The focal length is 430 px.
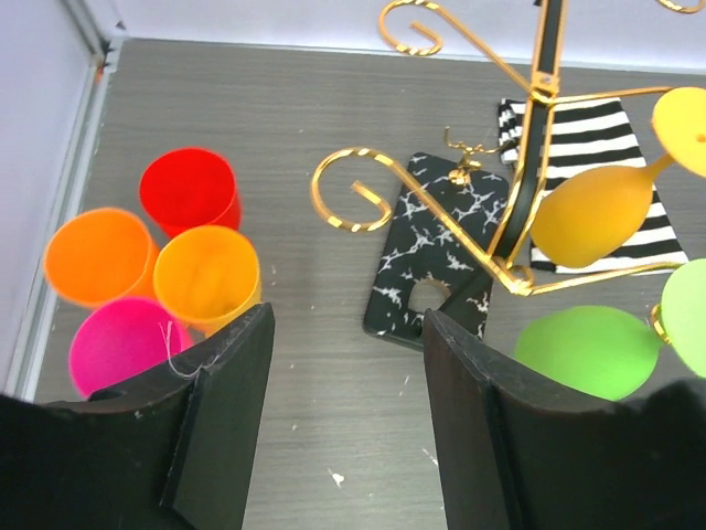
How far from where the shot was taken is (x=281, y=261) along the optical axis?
53.5 centimetres

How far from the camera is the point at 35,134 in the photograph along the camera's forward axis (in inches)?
21.33

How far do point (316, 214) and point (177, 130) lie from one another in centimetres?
23.0

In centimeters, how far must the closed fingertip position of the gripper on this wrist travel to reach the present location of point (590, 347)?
23.9

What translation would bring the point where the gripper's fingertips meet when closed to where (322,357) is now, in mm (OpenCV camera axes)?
(-33, 87, 347)

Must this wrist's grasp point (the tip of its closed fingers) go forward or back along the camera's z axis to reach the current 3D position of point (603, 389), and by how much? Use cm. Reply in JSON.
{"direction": "forward", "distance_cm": 15.7}

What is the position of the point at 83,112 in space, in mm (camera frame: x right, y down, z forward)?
(-388, -222, 615)

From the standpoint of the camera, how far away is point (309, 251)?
0.544 m

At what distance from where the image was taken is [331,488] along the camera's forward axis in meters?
0.446

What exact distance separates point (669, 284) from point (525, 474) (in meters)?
0.231

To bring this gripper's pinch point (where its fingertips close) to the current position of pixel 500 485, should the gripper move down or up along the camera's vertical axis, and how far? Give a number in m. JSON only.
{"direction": "down", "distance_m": 0.020}

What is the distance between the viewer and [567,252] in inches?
16.20

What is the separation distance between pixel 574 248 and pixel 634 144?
359 millimetres

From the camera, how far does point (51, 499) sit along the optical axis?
45mm

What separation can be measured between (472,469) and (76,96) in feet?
2.445

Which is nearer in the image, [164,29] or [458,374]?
[458,374]

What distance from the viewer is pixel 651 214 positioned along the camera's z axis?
60.0cm

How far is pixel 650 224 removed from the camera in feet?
1.949

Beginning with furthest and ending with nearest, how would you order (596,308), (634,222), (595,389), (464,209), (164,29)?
(164,29) > (464,209) > (634,222) > (596,308) > (595,389)

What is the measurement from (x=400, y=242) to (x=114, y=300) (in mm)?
325

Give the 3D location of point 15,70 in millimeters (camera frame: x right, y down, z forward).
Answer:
(-398, -232, 505)

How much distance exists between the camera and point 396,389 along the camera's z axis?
19.30 inches

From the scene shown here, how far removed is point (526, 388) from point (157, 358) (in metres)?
0.402

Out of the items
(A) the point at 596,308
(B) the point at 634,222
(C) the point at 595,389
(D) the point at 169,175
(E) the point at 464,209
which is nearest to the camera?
(C) the point at 595,389

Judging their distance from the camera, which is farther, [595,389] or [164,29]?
[164,29]

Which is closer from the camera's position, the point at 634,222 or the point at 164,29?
the point at 634,222

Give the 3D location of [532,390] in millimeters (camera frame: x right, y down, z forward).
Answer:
(32, 22, 78)
